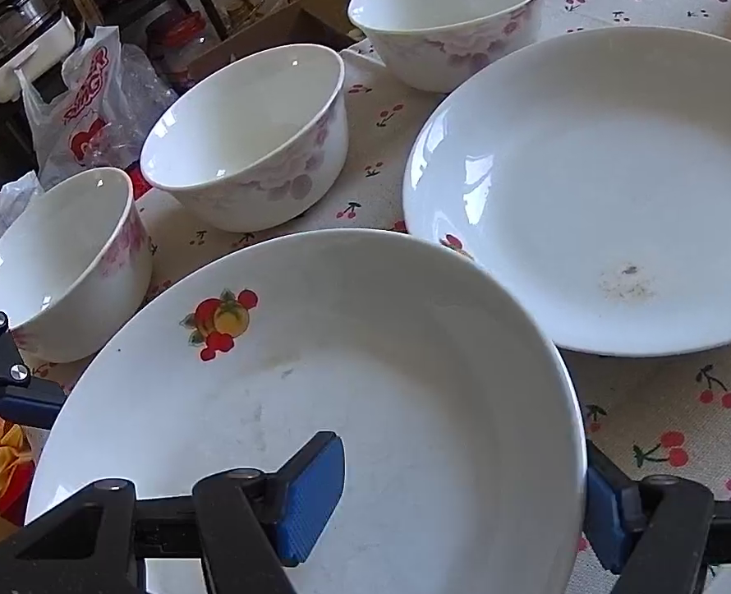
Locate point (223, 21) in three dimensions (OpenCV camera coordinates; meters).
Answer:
(-0.362, -0.664, 1.364)

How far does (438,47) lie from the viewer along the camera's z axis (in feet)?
0.918

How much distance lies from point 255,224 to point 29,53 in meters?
1.170

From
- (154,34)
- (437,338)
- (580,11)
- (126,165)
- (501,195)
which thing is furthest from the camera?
(154,34)

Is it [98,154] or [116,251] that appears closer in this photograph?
[116,251]

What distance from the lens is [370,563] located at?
151mm

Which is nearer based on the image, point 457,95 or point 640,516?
point 640,516

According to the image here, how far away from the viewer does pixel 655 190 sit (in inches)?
9.36

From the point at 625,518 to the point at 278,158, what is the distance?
0.677 ft

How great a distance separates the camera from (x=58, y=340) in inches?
10.33

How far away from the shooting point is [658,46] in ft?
0.823

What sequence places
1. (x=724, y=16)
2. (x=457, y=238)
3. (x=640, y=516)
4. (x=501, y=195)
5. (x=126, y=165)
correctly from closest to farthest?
(x=640, y=516)
(x=457, y=238)
(x=501, y=195)
(x=724, y=16)
(x=126, y=165)

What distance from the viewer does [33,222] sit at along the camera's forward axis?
32.2cm

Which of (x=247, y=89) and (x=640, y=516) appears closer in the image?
(x=640, y=516)

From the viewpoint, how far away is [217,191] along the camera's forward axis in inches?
10.23

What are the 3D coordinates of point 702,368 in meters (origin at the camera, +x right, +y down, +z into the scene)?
(0.113, 0.024, 0.184)

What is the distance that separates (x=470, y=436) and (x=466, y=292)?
0.040 m

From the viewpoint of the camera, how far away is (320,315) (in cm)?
19.7

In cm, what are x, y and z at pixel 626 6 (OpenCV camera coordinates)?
(16.0, -18.7, 33.3)

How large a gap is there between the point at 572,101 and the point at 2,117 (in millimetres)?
1369

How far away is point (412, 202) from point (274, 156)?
63mm

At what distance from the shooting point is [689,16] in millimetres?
309
